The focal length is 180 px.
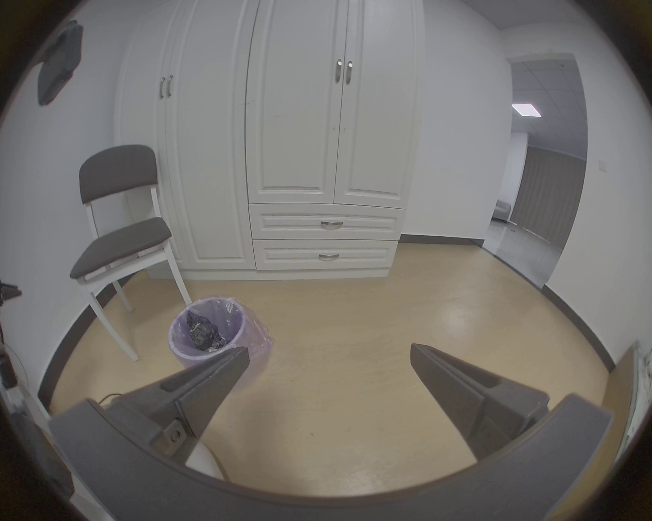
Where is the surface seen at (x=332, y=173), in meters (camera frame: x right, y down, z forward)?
(0.031, -0.391, 0.743)

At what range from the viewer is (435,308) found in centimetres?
86.9

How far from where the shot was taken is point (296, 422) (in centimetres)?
40.0

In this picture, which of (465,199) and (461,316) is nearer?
(461,316)

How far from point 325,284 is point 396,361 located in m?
0.557

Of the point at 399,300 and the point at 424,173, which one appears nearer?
the point at 399,300

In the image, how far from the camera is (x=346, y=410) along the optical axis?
0.443 metres

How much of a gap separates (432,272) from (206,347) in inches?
55.08

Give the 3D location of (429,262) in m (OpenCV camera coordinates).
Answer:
(0.860, 0.014, 1.337)

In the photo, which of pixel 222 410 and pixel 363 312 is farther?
pixel 363 312

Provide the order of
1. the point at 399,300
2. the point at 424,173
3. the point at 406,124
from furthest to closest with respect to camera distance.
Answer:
1. the point at 424,173
2. the point at 399,300
3. the point at 406,124

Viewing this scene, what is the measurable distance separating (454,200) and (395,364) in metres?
1.675

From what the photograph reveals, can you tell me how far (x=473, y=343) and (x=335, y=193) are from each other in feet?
3.235

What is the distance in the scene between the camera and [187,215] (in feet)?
2.374

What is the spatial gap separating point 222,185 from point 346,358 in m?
0.897

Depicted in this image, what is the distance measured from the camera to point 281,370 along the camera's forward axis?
0.549 m

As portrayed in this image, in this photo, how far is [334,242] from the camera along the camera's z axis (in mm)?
916

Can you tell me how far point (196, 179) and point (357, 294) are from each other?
991 mm

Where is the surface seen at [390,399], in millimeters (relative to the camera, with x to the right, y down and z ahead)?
(213, 459, 470)

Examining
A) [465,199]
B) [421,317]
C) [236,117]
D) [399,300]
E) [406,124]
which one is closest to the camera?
[236,117]

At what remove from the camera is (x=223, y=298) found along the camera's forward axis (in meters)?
0.500

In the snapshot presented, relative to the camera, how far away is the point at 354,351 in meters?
0.640

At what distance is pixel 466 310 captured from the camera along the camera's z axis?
0.847 meters
